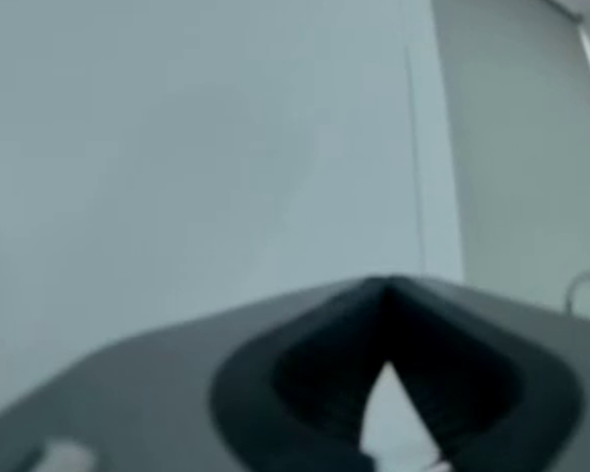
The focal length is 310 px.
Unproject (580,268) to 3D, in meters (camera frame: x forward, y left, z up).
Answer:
(0.859, -0.997, -0.207)

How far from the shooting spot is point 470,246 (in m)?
0.729

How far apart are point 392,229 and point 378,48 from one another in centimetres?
36.7

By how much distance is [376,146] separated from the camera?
1.668ft

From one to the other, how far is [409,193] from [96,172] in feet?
1.600

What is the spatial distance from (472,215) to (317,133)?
1.698ft

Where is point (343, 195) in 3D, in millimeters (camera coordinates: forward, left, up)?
(492, -77, 63)

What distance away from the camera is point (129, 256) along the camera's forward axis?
16.55 inches

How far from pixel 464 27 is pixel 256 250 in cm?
102.1

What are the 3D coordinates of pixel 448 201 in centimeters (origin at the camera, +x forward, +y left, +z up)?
(53.9, -28.6, 5.3)

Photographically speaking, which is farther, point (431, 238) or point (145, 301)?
point (431, 238)

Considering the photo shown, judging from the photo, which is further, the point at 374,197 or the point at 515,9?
the point at 515,9

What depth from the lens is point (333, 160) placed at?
0.489 metres

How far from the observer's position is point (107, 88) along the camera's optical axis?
0.413 meters

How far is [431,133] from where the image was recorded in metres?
0.539

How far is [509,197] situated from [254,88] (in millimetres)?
786

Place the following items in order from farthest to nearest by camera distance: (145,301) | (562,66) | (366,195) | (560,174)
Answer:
1. (562,66)
2. (560,174)
3. (366,195)
4. (145,301)

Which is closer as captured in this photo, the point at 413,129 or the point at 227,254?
the point at 227,254

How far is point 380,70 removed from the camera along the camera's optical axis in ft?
1.703

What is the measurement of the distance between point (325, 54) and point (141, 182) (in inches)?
14.67

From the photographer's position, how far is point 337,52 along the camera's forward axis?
499 mm

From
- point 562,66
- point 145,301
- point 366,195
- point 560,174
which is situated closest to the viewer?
point 145,301

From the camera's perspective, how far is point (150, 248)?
1.401ft
